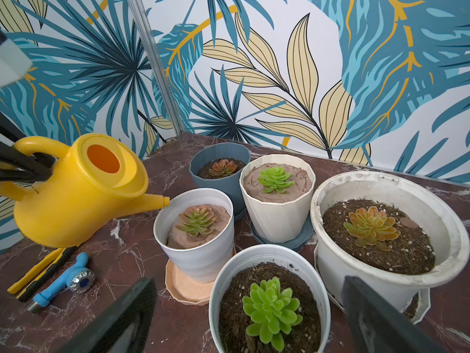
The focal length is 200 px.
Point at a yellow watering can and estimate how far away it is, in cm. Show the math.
Pixel: (77, 196)
Endpoints: (56, 140), (97, 230)
Apparent size = √((97 − 56)² + (230 − 140)²) = 99 px
True size ≈ 11.5 cm
Depth = focal length × true size ÷ apparent size = 200 × 11.5 ÷ 99 = 23.2 cm
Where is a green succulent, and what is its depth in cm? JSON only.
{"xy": [271, 308], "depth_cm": 20.9}
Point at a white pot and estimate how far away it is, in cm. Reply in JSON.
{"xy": [196, 259], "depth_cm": 29.5}
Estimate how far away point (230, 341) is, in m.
0.21
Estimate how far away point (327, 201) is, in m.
0.32
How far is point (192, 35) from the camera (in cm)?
64.4
